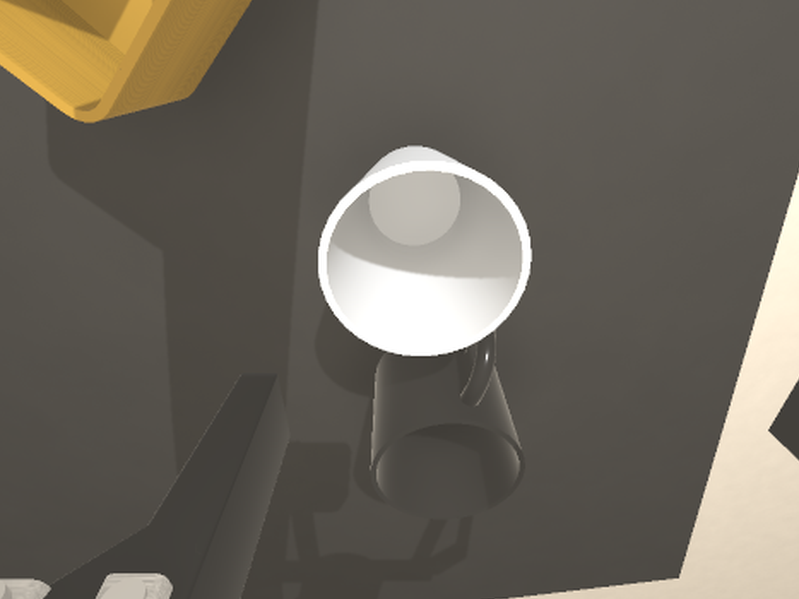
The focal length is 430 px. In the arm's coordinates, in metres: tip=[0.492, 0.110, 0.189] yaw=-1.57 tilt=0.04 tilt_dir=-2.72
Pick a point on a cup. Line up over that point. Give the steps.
Cup: at (423, 255)
Spot straight below the gripper: (448, 187)
Error right in the image: about -0.013 m
Error up in the image: about -0.033 m
Image right, in the arm's axes = (cos(yaw), sin(yaw)) = (cos(-1.57), sin(-1.57)) = (0.001, -1.000)
Image up, in the arm's axes = (-sin(yaw), cos(yaw)) = (1.000, 0.001)
Move = error right * image right + error up * image up = -0.013 * (0.001, -1.000) + (-0.033) * (1.000, 0.001) = (-0.033, 0.013) m
Goal = tip + move = (0.492, 0.110) + (-0.033, 0.013) = (0.459, 0.123) m
Length of the move = sqrt((-0.033)^2 + 0.013^2) = 0.035 m
Lined up before the move (within 0.02 m)? 0.035 >= 0.02, so no
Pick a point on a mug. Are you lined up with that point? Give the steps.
Mug: at (443, 454)
Spot straight below the gripper: (448, 187)
Error right in the image: about 0.001 m
Error up in the image: about -0.170 m
Image right, in the arm's axes = (cos(yaw), sin(yaw)) = (cos(-1.57), sin(-1.57)) = (0.001, -1.000)
Image up, in the arm's axes = (-sin(yaw), cos(yaw)) = (1.000, 0.001)
Move = error right * image right + error up * image up = 0.001 * (0.001, -1.000) + (-0.170) * (1.000, 0.001) = (-0.170, -0.001) m
Goal = tip + move = (0.492, 0.110) + (-0.170, -0.001) = (0.322, 0.109) m
Length of the move = sqrt((-0.170)^2 + (-0.001)^2) = 0.170 m
Lined up (within 0.02 m)? 0.170 >= 0.02, so no
